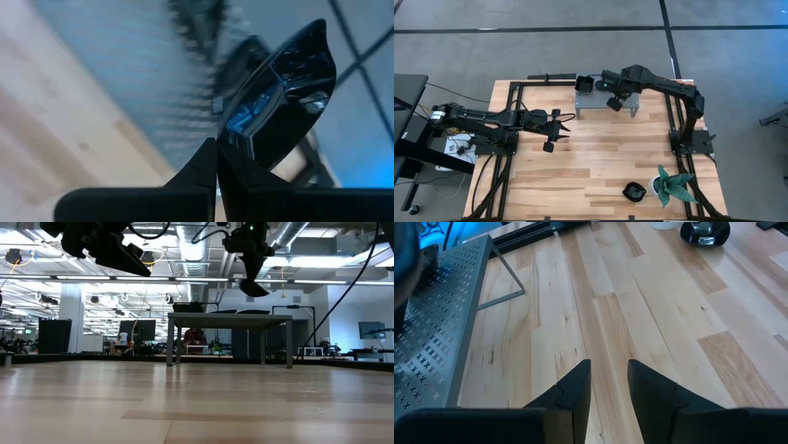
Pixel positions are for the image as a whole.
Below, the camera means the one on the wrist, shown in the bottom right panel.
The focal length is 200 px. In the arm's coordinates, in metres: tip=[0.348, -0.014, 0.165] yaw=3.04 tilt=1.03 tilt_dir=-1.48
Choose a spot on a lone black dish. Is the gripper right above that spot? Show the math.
Lone black dish: pixel (705, 232)
Going straight down, the gripper lands at: (645, 433)
Error right in the image ≈ 0.168 m
Error up in the image ≈ 0.326 m
Image right, in the arm's axes = (cos(yaw), sin(yaw)) = (cos(3.04), sin(3.04)) = (-0.995, 0.101)
Image up, in the arm's axes = (-sin(yaw), cos(yaw)) = (-0.101, -0.995)
Move = error right × image right + error up × image up = 0.168 × (-0.995, 0.101) + 0.326 × (-0.101, -0.995) = (-0.200, -0.307) m
New position = tip + move = (0.348, -0.014) + (-0.200, -0.307) = (0.148, -0.321) m
Distance to move = √((-0.200)² + (-0.307)²) = 0.366 m
Lined up (within 0.02 m)? 0.366 ≥ 0.02, so no
